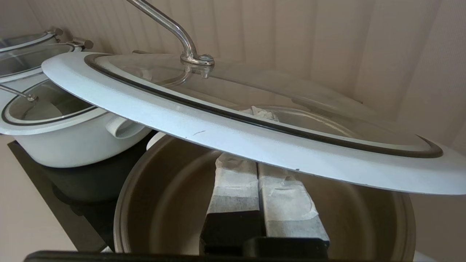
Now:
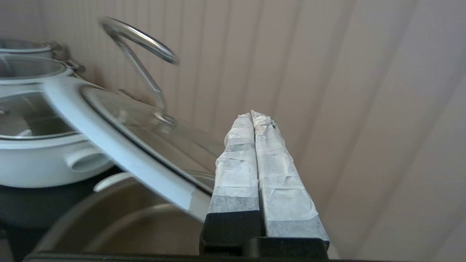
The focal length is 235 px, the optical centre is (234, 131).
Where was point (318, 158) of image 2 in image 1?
[384, 53]
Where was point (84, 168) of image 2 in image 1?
[130, 133]
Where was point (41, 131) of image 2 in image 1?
[72, 108]
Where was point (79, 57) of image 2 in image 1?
[81, 35]
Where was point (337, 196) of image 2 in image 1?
[413, 92]
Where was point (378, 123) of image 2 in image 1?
out of view
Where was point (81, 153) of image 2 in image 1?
[119, 119]
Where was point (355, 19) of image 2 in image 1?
out of view
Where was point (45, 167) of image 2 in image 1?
[90, 142]
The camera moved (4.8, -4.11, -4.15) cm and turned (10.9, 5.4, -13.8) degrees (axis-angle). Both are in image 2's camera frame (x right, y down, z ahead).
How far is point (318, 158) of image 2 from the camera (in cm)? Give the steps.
Match in image 1: (384, 53)
Lens distortion: small
Corrected for the turn = (384, 53) rotated by (-10.9, -5.4, 13.8) degrees = (359, 134)
Disparity in x = 359 - 318 = 41 px
Pixels from centre = 359 - 234 = 125 px
Depth = (focal length * move right - pixels from centre * move ahead) / disparity = (235 * 4.8 - 125 * (-4.15)) / 41 = (1128 - (-518.75)) / 41 = 1646.75 / 41 = 40.2 cm
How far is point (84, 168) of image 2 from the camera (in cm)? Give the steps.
Match in image 1: (130, 133)
Lens distortion: small
Corrected for the turn = (130, 133) rotated by (-10.9, -5.4, 13.8) degrees = (98, 150)
Disparity in y = 150 - 168 = -18 px
Pixels from centre = 150 - 131 = 19 px
Depth = (focal length * move down - pixels from centre * move ahead) / disparity = (235 * (-4.11) - 19 * (-4.15)) / (-18) = (-965.85 - (-78.85)) / (-18) = -887 / (-18) = 49.3 cm
